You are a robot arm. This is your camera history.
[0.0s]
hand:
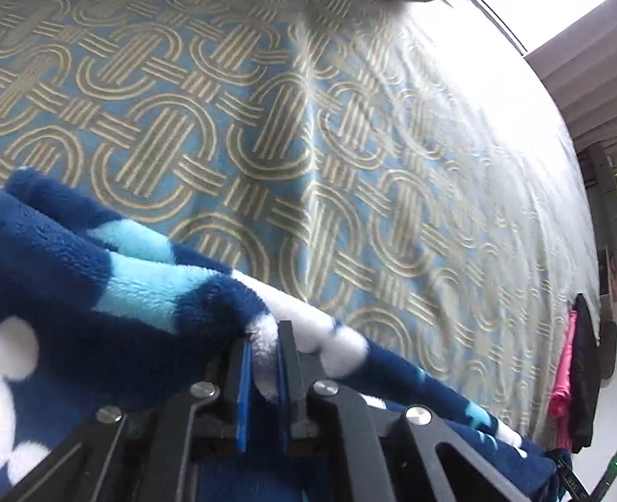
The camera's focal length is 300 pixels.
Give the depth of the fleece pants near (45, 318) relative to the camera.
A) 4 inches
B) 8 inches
A)
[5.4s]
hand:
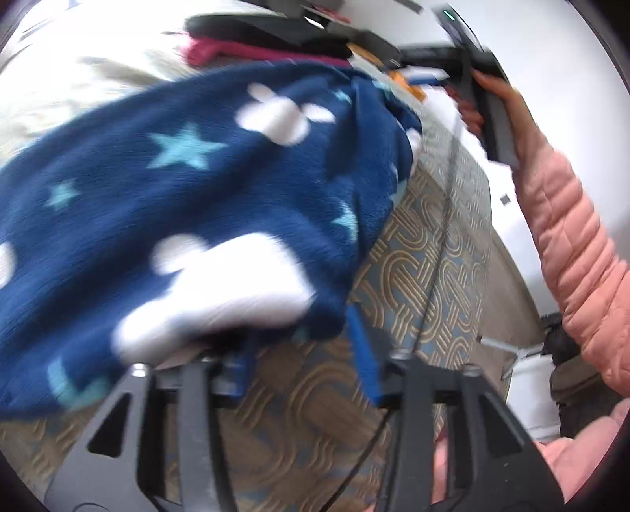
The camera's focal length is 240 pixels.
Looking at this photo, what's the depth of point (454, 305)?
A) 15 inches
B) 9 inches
B)
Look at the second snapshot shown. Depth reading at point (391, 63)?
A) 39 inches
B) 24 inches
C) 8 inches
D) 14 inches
C)
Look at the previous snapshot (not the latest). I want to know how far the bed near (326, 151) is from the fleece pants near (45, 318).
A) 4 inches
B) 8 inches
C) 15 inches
B)
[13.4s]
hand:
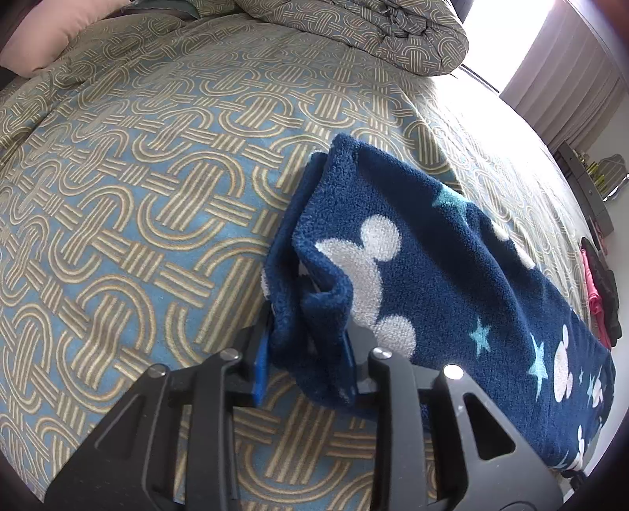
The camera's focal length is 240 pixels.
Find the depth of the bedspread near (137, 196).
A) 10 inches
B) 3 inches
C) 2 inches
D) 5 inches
D)
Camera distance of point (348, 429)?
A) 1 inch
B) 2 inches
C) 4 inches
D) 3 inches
C)
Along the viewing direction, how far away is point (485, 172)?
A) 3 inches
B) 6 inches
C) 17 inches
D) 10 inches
D)
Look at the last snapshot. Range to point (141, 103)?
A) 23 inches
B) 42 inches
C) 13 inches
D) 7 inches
D)
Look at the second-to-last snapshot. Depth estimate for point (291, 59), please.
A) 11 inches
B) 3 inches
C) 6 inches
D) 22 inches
A)
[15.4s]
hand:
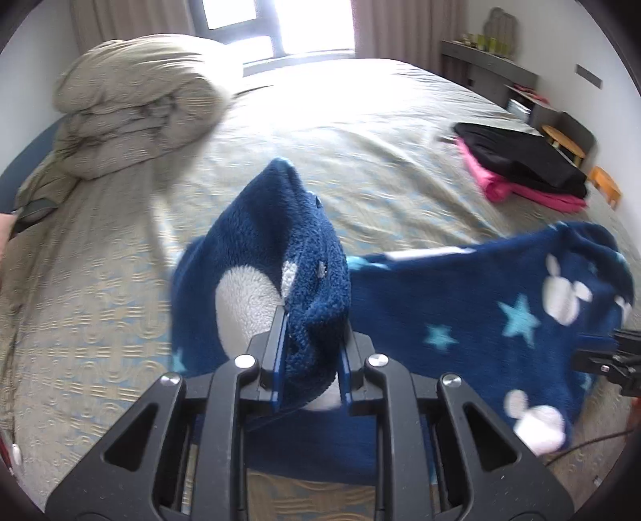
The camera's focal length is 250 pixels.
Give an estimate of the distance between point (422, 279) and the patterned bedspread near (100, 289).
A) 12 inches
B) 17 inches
B)
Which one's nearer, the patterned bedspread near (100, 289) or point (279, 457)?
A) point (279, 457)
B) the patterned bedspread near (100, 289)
A)
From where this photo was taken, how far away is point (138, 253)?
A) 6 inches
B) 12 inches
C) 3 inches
B)
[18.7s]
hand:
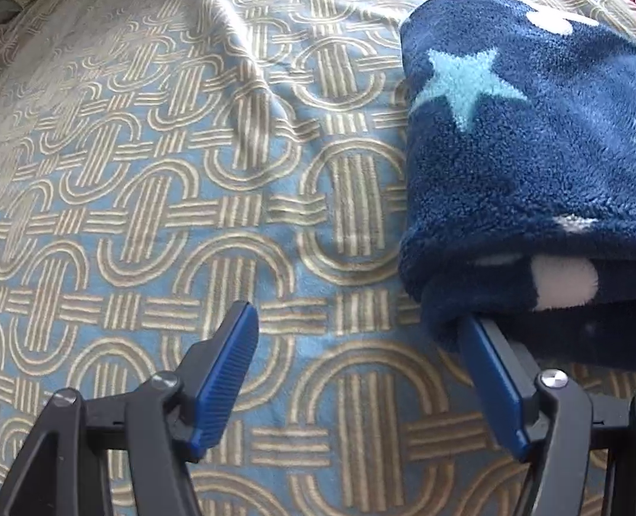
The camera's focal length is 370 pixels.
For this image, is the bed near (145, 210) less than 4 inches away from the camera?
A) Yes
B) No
B)
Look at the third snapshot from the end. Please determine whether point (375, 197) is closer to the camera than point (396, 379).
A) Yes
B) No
B)
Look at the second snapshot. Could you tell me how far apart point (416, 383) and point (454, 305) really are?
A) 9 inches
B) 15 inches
A)
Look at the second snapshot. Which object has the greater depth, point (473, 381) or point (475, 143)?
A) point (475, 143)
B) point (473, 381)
A)
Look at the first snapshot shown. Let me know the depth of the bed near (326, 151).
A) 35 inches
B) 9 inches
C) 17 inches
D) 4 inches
B)
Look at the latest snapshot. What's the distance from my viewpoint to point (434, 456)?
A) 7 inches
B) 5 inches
B)
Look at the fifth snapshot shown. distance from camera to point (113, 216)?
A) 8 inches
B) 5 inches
A)
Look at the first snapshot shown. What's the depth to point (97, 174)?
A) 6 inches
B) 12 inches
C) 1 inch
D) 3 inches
A)
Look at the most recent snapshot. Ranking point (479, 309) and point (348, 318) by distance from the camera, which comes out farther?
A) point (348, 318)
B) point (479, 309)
A)
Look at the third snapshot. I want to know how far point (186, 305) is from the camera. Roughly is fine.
5 inches
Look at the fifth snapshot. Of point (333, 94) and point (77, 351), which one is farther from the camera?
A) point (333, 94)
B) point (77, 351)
A)
